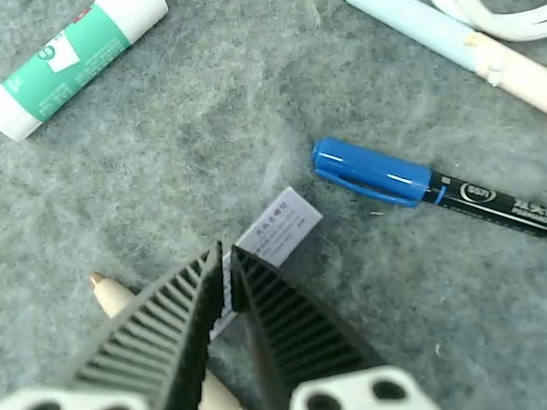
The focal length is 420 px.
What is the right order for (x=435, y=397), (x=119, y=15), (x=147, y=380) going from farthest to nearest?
(x=119, y=15) > (x=435, y=397) > (x=147, y=380)

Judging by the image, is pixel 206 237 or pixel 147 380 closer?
pixel 147 380

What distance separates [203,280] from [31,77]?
130mm

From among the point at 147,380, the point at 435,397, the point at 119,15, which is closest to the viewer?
the point at 147,380

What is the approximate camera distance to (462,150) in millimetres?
162

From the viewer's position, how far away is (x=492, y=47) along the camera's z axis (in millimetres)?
160

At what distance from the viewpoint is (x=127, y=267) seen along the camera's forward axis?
6.72 inches

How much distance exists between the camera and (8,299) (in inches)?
6.86

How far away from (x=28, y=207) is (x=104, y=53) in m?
0.075

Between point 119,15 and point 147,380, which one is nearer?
point 147,380

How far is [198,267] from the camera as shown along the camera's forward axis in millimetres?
123

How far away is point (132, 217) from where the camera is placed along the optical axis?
175 mm

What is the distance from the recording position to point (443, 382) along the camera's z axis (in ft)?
0.478

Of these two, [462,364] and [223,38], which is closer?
[462,364]

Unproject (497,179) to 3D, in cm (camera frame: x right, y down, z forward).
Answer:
(8.2, -0.9, 15.7)

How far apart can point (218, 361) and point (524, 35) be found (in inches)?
6.61

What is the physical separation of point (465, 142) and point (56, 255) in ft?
0.557

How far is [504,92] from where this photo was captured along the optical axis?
0.163m

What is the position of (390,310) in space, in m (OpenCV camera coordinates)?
(0.042, 0.038, 0.153)

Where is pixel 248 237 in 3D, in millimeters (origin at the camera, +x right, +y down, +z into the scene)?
(-9, 12, 151)

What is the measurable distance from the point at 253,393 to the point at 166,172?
0.094m

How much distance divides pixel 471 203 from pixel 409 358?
0.058m

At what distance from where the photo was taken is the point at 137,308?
0.101 meters
